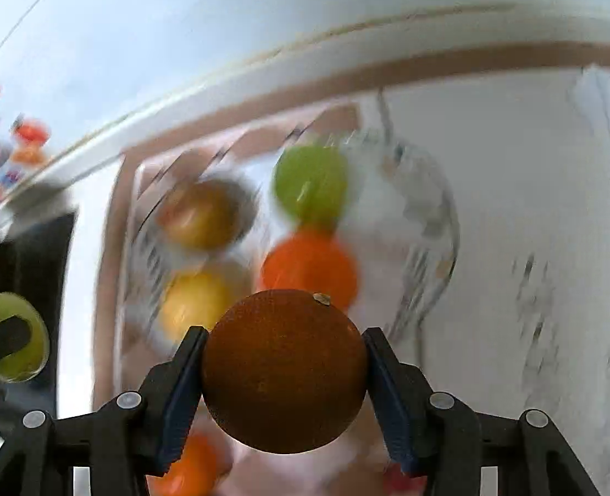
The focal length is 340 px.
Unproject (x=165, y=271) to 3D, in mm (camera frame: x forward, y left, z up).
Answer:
(290, 126, -21)

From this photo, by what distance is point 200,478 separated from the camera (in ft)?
0.632

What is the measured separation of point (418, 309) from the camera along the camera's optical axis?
0.211m

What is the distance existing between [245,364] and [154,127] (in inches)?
14.08

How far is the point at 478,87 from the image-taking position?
9.83 inches

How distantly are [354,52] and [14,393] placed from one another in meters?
0.647

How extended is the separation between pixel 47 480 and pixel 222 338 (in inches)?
2.55

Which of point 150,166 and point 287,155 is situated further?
point 150,166

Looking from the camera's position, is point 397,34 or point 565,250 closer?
point 565,250

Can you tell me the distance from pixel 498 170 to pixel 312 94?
0.184 meters

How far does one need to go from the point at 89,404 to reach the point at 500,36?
0.575 m

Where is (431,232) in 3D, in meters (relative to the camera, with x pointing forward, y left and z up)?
(0.219, -0.085, 0.010)

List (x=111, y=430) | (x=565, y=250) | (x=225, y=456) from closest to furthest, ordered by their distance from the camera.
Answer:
(x=111, y=430)
(x=565, y=250)
(x=225, y=456)

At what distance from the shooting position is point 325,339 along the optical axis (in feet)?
0.314

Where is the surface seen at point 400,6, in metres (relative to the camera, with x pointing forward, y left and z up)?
(0.237, -0.089, 0.212)

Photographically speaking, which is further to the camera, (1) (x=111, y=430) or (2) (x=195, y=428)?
(2) (x=195, y=428)

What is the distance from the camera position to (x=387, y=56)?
0.281 metres

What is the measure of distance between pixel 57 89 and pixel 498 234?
0.449 metres

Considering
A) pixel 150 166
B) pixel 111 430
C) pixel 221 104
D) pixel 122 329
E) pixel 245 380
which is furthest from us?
pixel 150 166

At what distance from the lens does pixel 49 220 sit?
425 mm

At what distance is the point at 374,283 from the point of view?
0.744 feet

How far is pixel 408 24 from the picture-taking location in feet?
0.803

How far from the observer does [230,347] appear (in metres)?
0.093
